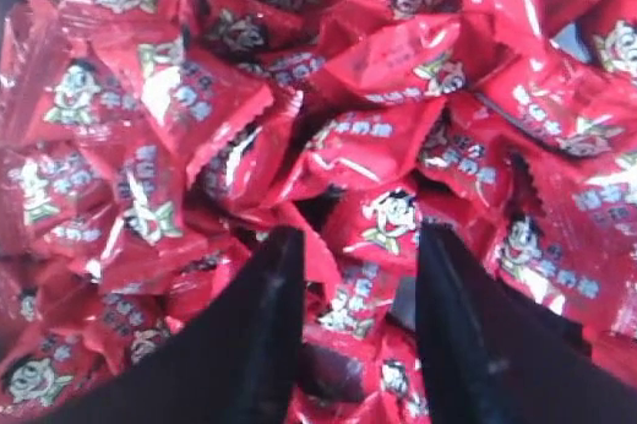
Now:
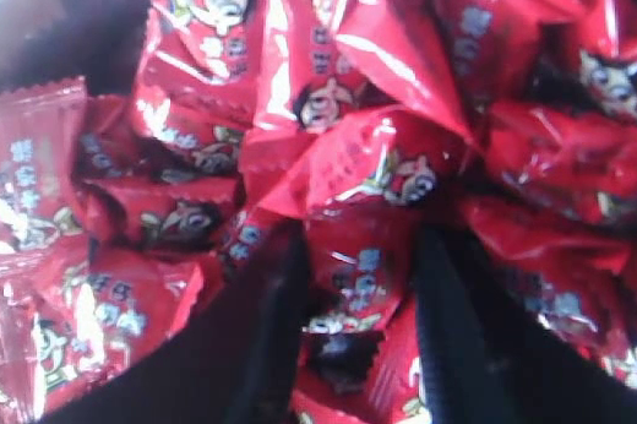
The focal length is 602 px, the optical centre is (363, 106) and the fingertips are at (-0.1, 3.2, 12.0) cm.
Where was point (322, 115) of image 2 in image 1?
[409, 5]
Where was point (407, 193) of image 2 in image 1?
[444, 84]
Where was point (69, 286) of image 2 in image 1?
[151, 60]
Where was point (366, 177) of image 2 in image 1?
[422, 64]
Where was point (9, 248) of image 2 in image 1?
out of view
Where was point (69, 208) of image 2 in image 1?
out of view
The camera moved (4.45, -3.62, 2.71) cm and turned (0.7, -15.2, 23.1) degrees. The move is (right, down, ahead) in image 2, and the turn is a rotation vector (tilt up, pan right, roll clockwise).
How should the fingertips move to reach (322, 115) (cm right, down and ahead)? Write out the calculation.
Same point in image 1: (409, 5)
Lens distortion: small
Corrected for the turn = (409, 5) rotated by (-0.7, 15.2, -23.1) degrees = (527, -35)
Disparity in x = 527 - 322 = 205 px
Pixels from centre = 527 - 363 = 164 px
Depth = (focal length × move right - pixels from centre × move ahead) / disparity = (602 × 4.45 - 164 × 2.71) / 205 = (2678.9 - 444.44) / 205 = 2234.46 / 205 = 10.9 cm
Right of the camera = (x - centre x) × depth / focal length = (322 - 363) × 10.9 / 602 = -0.7 cm
Down from the camera = (y - centre y) × depth / focal length = (115 - 106) × 10.9 / 602 = 0.2 cm
Offset = (right, down, depth) - fingertips = (-0.7, 0.2, 10.9) - (-0.1, 3.2, 12.0) = (-0.6, -3.0, -1.1) cm
Would closing now pinch that exact spot? no
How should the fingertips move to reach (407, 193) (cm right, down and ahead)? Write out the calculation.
Same point in image 1: (444, 84)
Lens distortion: small
Corrected for the turn = (444, 84) rotated by (-0.7, 15.2, -23.1) degrees = (597, 24)
Disparity in x = 597 - 407 = 190 px
Pixels from centre = 597 - 363 = 234 px
Depth = (focal length × move right - pixels from centre × move ahead) / disparity = (602 × 4.45 - 234 × 2.71) / 190 = (2678.9 - 634.14) / 190 = 2044.76 / 190 = 10.8 cm
Right of the camera = (x - centre x) × depth / focal length = (407 - 363) × 10.8 / 602 = 0.8 cm
Down from the camera = (y - centre y) × depth / focal length = (193 - 106) × 10.8 / 602 = 1.6 cm
Offset = (right, down, depth) - fingertips = (0.8, 1.6, 10.8) - (-0.1, 3.2, 12.0) = (0.9, -1.6, -1.2) cm
Would closing now pinch that exact spot? no
